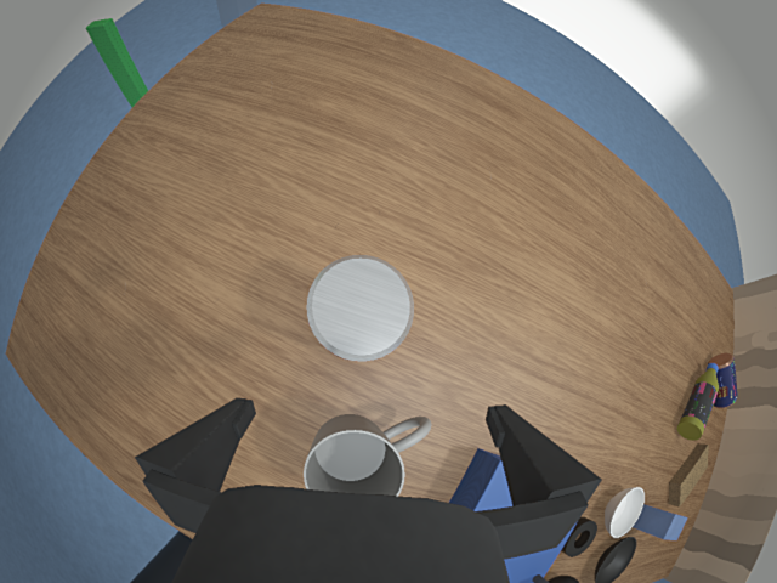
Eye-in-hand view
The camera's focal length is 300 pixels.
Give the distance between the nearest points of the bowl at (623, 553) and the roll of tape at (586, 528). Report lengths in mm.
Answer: 62
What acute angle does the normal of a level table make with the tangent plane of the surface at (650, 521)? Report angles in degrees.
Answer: 0
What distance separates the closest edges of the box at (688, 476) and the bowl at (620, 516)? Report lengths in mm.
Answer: 158
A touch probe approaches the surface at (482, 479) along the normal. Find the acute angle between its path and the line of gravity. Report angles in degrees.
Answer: 89
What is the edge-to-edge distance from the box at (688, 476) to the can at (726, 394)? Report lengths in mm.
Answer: 89
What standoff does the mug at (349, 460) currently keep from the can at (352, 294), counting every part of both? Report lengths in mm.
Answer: 53
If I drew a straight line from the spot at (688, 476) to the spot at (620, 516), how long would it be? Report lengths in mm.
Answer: 220
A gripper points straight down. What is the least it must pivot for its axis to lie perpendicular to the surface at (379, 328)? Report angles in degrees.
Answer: 0
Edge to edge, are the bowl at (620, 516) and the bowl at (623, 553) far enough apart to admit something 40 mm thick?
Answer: Nope
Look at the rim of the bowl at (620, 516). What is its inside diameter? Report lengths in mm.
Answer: 82
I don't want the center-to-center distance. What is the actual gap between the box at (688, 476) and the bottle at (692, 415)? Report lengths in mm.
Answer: 74
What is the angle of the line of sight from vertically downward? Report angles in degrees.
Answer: 16
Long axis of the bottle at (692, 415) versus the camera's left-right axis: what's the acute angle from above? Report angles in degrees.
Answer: 39
